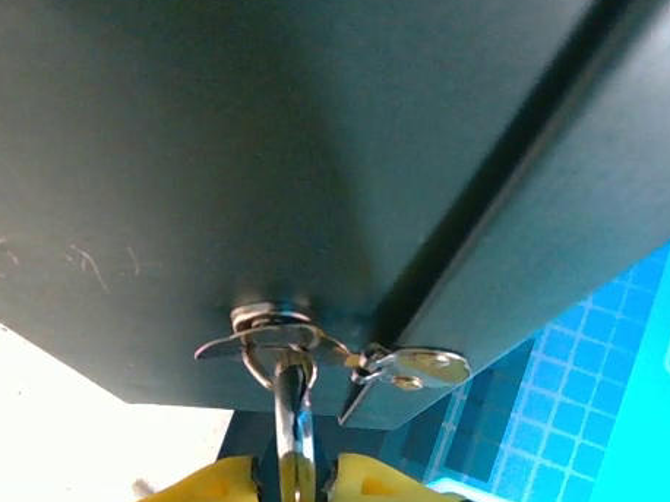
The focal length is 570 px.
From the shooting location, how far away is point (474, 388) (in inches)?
26.54

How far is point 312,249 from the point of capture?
0.065 meters

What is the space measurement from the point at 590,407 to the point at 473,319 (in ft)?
2.205

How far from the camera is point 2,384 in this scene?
152mm

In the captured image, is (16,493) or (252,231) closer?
(252,231)

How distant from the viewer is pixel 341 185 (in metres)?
0.054

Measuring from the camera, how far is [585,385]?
2.206 ft

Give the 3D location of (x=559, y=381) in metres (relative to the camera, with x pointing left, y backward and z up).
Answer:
(-0.259, -0.674, -0.152)

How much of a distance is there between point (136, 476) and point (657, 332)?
0.609 m

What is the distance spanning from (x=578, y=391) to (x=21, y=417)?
2.099 feet

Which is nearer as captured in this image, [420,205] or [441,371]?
[420,205]

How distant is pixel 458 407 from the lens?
671mm

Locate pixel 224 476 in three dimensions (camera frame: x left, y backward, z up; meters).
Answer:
(0.016, -0.080, -0.033)

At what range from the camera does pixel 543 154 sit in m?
0.049

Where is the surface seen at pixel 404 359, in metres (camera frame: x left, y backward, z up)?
(-0.011, -0.089, -0.017)

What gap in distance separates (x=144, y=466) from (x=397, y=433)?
40.0 cm

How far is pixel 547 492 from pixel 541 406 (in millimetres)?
97

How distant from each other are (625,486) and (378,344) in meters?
0.695

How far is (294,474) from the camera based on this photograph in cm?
6.9

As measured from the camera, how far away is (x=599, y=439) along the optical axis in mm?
662

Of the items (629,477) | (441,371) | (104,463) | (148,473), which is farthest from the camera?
(629,477)

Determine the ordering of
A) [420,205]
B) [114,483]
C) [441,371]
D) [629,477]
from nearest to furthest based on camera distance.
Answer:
[420,205] → [441,371] → [114,483] → [629,477]

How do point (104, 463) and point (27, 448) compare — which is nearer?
point (27, 448)
